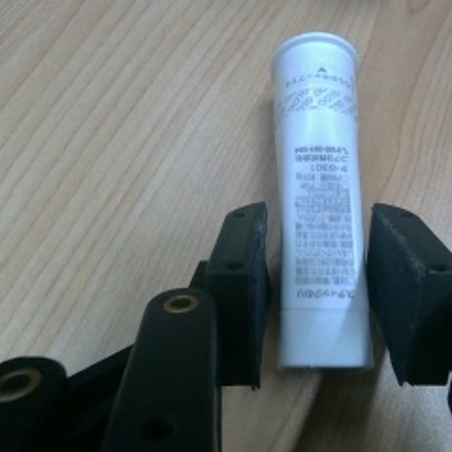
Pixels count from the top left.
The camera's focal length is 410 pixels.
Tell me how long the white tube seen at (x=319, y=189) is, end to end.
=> approx. 8.2 centimetres
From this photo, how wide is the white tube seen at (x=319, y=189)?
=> approx. 1.9 centimetres
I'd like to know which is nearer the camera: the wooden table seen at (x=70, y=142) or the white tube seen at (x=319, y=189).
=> the white tube
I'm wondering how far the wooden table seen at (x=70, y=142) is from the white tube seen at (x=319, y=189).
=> approx. 8.5 centimetres
